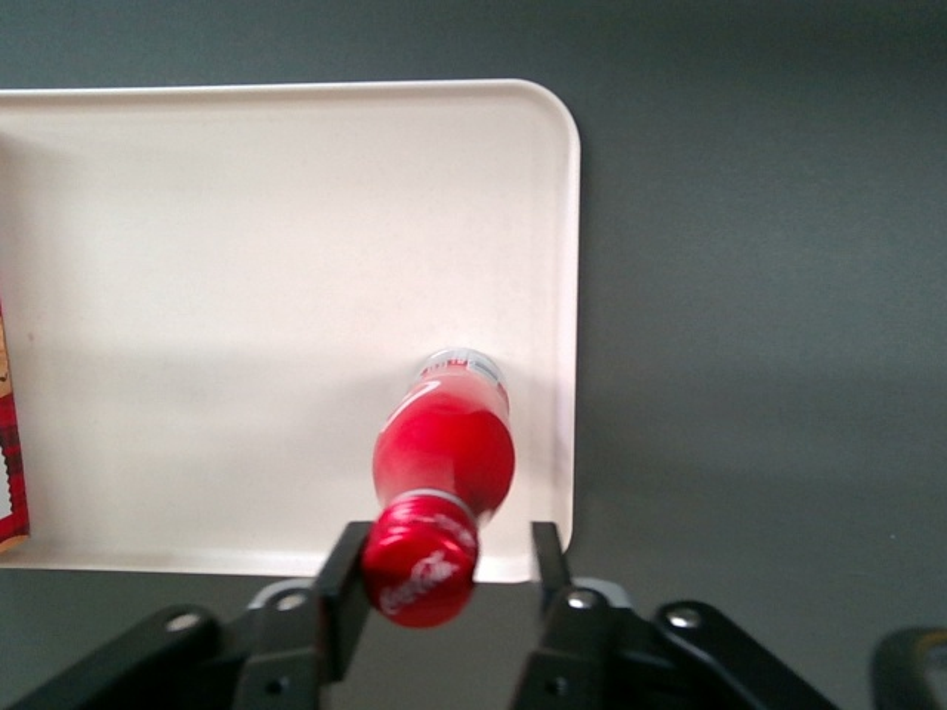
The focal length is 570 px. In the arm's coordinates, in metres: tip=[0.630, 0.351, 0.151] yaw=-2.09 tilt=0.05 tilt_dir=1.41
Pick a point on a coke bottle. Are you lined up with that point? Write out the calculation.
Coke bottle: at (443, 451)
Spot straight below the gripper: (444, 551)
Offset right in the picture ~ -0.002 m
Offset up in the picture ~ 0.022 m
Picture right, in the arm's axes = (cos(yaw), sin(yaw)) = (cos(-2.09), sin(-2.09)) = (-0.496, -0.868)
Picture up, in the arm's axes = (-sin(yaw), cos(yaw)) = (0.868, -0.496)
Move = offset right * picture right + offset up * picture up = -0.002 * (-0.496, -0.868) + 0.022 * (0.868, -0.496) = (0.020, -0.009) m
Target = tip + move = (0.630, 0.351) + (0.020, -0.009) = (0.650, 0.342) m
Distance to move = sqrt(0.020**2 + (-0.009)**2) = 0.022 m
Lined up (within 0.02 m)? 0.022 >= 0.02, so no
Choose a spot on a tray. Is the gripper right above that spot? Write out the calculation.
Tray: at (222, 266)
Spot straight below the gripper: (444, 551)
Offset right in the picture ~ -0.137 m
Offset up in the picture ~ 0.082 m
Picture right, in the arm's axes = (cos(yaw), sin(yaw)) = (cos(-2.09), sin(-2.09)) = (-0.496, -0.868)
Picture up, in the arm's axes = (-sin(yaw), cos(yaw)) = (0.868, -0.496)
Move = offset right * picture right + offset up * picture up = -0.137 * (-0.496, -0.868) + 0.082 * (0.868, -0.496) = (0.139, 0.078) m
Target = tip + move = (0.630, 0.351) + (0.139, 0.078) = (0.769, 0.429) m
Distance to move = sqrt(0.139**2 + 0.078**2) = 0.159 m
Lined up (within 0.02 m)? 0.159 >= 0.02, so no
